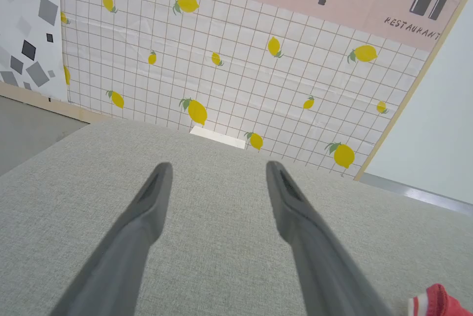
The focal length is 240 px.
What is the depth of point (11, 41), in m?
0.970
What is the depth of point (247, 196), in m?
0.318
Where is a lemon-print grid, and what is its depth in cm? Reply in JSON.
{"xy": [255, 106], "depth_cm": 90.6}
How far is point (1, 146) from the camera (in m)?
0.884
